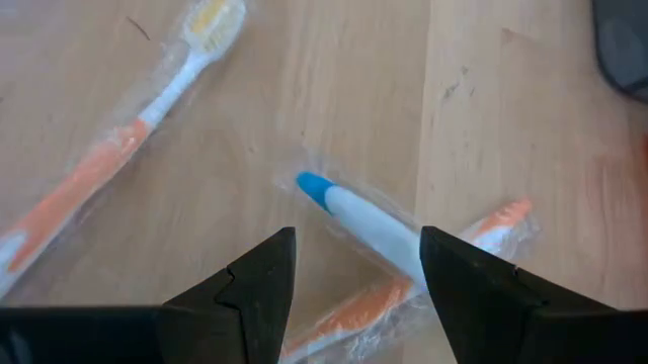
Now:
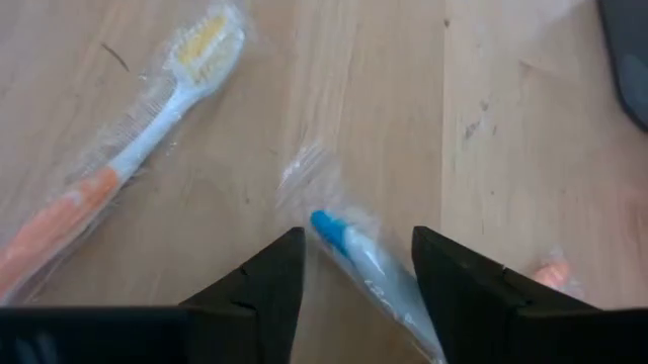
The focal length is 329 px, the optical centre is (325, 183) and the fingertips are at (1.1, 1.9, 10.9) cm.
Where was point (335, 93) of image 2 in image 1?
[327, 57]
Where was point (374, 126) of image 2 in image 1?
[360, 87]
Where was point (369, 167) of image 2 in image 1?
[355, 122]
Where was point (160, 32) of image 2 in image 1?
[175, 6]
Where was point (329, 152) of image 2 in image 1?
[320, 109]
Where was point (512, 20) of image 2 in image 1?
out of view
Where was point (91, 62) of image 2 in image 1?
[120, 33]
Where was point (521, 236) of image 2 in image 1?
[491, 181]
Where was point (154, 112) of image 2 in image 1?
[173, 74]
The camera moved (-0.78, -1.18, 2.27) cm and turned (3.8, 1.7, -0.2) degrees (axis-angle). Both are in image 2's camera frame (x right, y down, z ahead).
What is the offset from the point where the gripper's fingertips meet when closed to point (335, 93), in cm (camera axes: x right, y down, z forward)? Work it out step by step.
In image 1: (327, 57)
Lens distortion: small
With the camera's turn undone = (327, 57) rotated by (-3.8, -1.7, 0.2) degrees = (318, 81)
Parallax in x = 318 − 335 = -17 px
Pixels from centre = 318 − 325 = -7 px
Depth = (focal length × move right − pixels from centre × move ahead) ÷ parallax = (329 × (-0.78) − (-7) × 2.27) ÷ (-17) = (-256.62 − (-15.89)) ÷ (-17) = -240.73 ÷ (-17) = 14.2 cm
Right of the camera = (x − centre x) × depth ÷ focal length = (335 − 325) × 14.2 ÷ 329 = 0.4 cm
Down from the camera = (y − centre y) × depth ÷ focal length = (93 − 183) × 14.2 ÷ 329 = -3.9 cm
From the fingertips = (right, down, depth) − fingertips = (0.4, -3.9, 14.2) − (1.1, 1.9, 10.9) = (-0.7, -5.8, 3.3) cm
If I closed now, would that point be between the fingertips? no
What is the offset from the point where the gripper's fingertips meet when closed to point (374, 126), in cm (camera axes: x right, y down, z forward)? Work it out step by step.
In image 1: (360, 87)
Lens distortion: small
With the camera's turn undone = (360, 87) rotated by (-3.8, -1.7, 0.2) degrees = (350, 111)
Parallax in x = 350 − 374 = -24 px
Pixels from centre = 350 − 325 = 25 px
Depth = (focal length × move right − pixels from centre × move ahead) ÷ parallax = (329 × (-0.78) − 25 × 2.27) ÷ (-24) = (-256.62 − 56.75) ÷ (-24) = -313.37 ÷ (-24) = 13.1 cm
Right of the camera = (x − centre x) × depth ÷ focal length = (374 − 325) × 13.1 ÷ 329 = 2.0 cm
Down from the camera = (y − centre y) × depth ÷ focal length = (126 − 183) × 13.1 ÷ 329 = -2.3 cm
From the fingertips = (right, down, depth) − fingertips = (2.0, -2.3, 13.1) − (1.1, 1.9, 10.9) = (0.9, -4.2, 2.2) cm
If I closed now, would that point be between the fingertips? no
